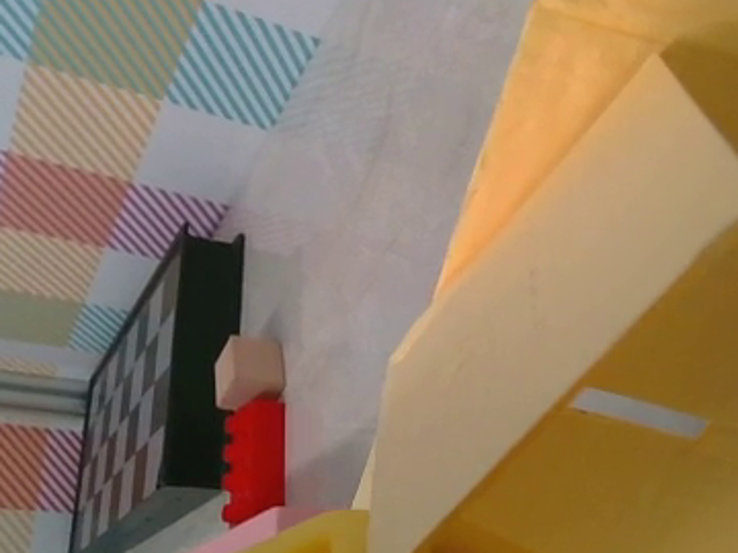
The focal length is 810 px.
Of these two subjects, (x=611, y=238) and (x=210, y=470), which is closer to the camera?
(x=611, y=238)

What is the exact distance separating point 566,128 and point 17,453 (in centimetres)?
82.9

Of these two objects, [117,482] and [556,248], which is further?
[117,482]

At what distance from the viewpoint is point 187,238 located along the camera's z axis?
1.824ft

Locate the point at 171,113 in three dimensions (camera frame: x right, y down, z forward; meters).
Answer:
(-0.135, -0.111, 0.544)

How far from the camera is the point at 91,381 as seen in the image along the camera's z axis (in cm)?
83.4

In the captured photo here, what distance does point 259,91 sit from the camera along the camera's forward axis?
53.5cm

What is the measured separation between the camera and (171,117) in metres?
0.548

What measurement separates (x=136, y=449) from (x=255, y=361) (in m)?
0.176

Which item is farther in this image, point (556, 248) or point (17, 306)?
point (17, 306)

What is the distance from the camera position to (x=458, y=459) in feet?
0.230

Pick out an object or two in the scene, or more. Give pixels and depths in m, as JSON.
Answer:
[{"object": "tan block", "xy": [255, 365], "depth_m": 0.446}, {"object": "red brick", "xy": [255, 457], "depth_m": 0.422}, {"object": "checkerboard", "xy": [156, 412], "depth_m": 0.537}]

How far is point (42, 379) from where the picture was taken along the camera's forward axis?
2.712 ft

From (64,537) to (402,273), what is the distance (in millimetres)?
587

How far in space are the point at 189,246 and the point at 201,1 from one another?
0.546ft

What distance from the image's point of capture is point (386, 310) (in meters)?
0.354

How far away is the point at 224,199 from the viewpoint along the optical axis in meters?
0.621

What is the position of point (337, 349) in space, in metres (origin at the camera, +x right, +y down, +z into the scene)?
(-0.015, 0.035, 0.393)
